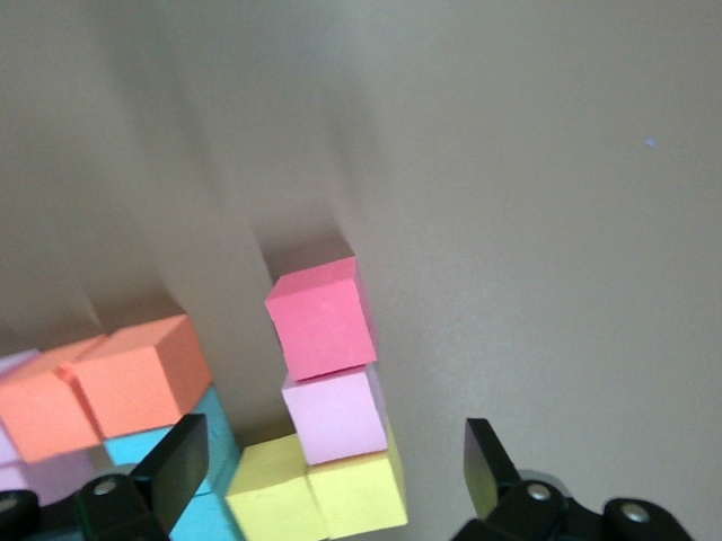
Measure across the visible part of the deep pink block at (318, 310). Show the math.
True size ≈ 7.4 cm
Opposite edges: (307, 270), (336, 369)
Size in pixels = √((336 - 307)² + (369 - 270)²) = 103 px
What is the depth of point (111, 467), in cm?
38.5
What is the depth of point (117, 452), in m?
0.310
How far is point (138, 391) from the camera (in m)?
0.296
